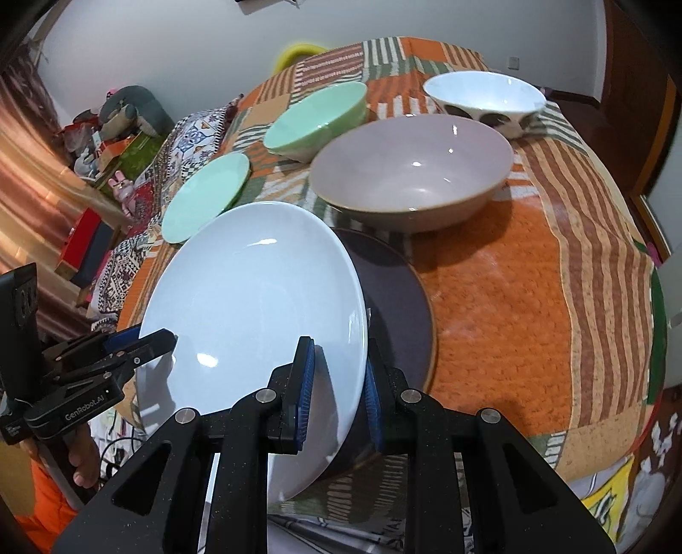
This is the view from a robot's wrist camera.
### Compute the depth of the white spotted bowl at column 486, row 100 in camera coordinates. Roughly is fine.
232mm

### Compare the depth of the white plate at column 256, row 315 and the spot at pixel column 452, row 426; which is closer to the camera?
The spot at pixel column 452, row 426

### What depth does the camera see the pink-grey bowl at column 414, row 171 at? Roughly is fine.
221mm

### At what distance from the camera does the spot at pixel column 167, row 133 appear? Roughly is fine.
1207mm

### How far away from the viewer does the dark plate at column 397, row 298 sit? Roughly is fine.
159mm

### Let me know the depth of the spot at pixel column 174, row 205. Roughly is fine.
392mm

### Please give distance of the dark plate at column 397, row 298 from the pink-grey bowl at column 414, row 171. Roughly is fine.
134mm

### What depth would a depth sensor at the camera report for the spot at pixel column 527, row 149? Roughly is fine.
186mm

